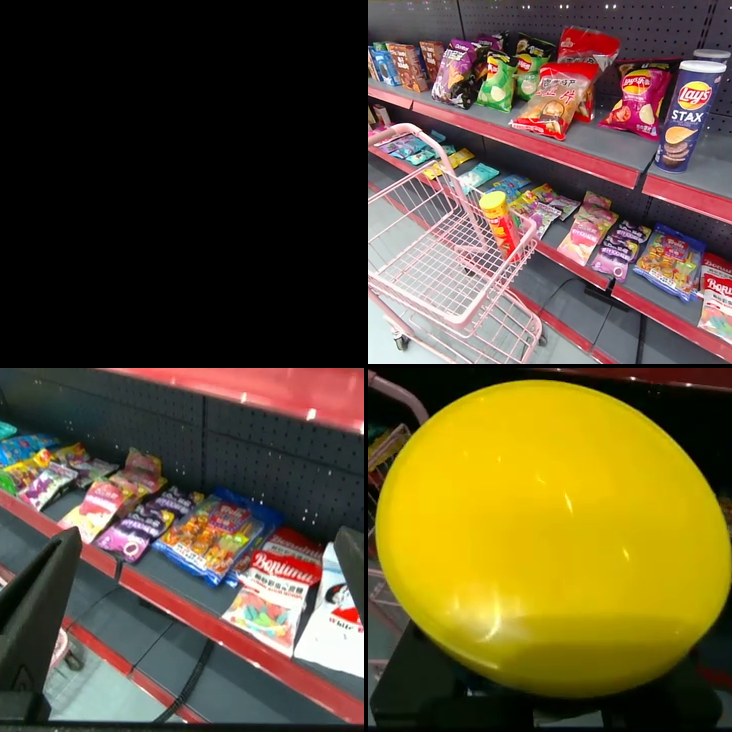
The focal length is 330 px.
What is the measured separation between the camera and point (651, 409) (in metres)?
0.911

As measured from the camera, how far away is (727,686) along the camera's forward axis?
109.4cm

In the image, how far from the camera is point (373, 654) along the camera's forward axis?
1.129 meters

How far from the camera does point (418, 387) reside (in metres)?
1.052

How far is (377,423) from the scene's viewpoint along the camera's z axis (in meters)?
1.172

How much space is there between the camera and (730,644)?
3.787 ft

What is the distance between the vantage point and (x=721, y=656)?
113.0cm
